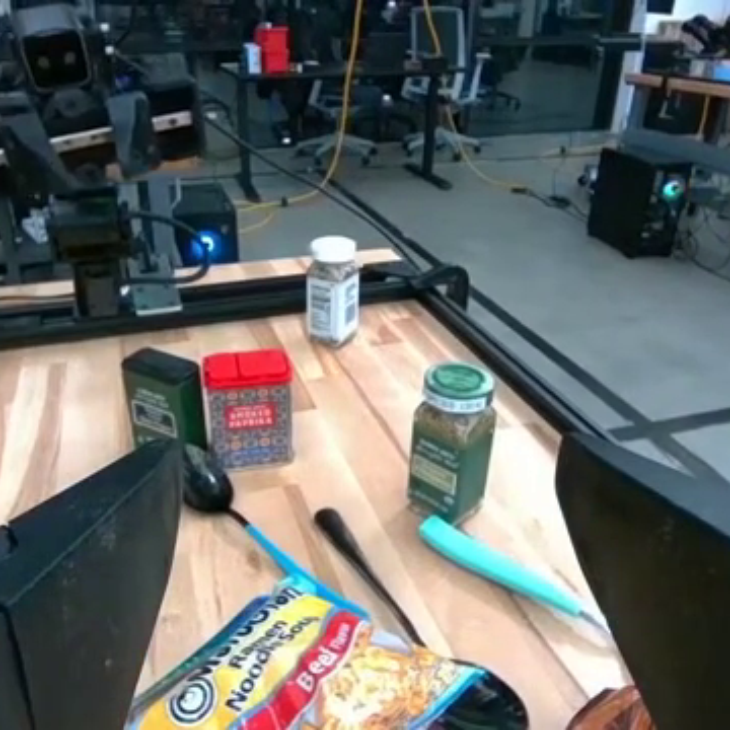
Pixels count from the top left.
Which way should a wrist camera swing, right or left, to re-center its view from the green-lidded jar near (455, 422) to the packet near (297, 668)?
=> left
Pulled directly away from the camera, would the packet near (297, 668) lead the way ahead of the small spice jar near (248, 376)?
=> no
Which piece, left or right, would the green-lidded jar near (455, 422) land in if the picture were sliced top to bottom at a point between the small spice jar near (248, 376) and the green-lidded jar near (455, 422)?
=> right
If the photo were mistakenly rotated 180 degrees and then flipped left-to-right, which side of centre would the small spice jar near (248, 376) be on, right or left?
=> left
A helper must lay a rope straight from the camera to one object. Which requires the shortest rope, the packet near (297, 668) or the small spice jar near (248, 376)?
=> the packet
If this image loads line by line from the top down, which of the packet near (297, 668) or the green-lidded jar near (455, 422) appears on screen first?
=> the green-lidded jar
